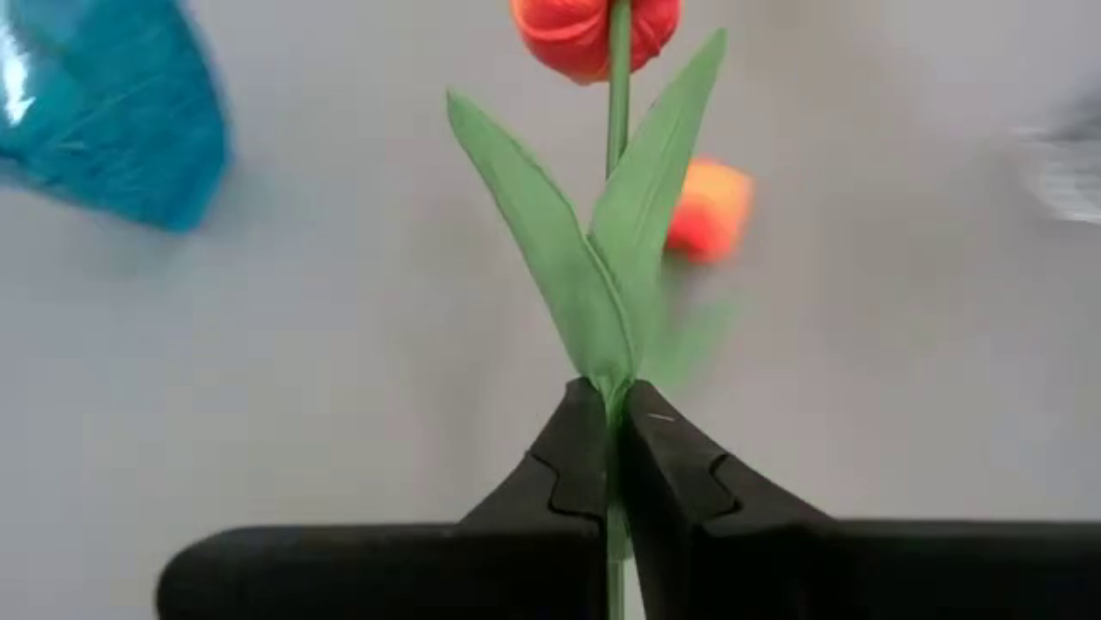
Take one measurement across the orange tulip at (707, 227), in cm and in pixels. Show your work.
True size ≈ 4.1 cm
Opposite edges: (697, 261), (726, 165)
Apparent size = √((726 − 697)² + (261 − 165)²) = 100 px
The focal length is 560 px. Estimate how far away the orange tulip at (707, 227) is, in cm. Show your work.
Distance = focal length × true size ÷ apparent size = 560 × 4.1 ÷ 100 = 23.0 cm
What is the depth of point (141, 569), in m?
0.191
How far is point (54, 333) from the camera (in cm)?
20.5
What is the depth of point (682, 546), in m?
0.064
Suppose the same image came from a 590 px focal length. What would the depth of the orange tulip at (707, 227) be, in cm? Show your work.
Distance = focal length × true size ÷ apparent size = 590 × 4.1 ÷ 100 = 24.2 cm
